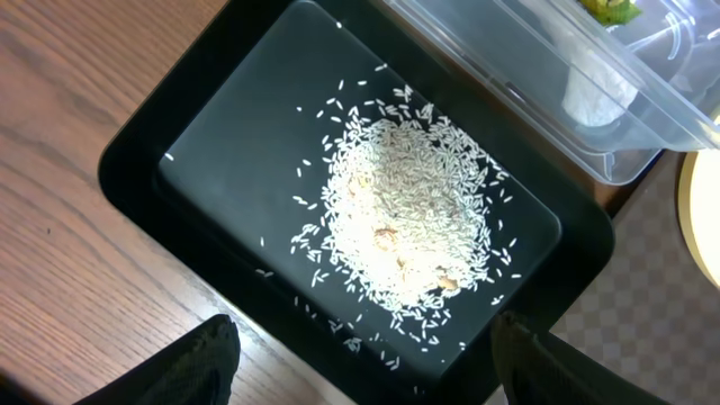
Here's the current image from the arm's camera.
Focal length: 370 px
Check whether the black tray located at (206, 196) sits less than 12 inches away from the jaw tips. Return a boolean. True
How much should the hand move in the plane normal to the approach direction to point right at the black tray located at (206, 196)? Left 4.2 inches, down 1.3 inches
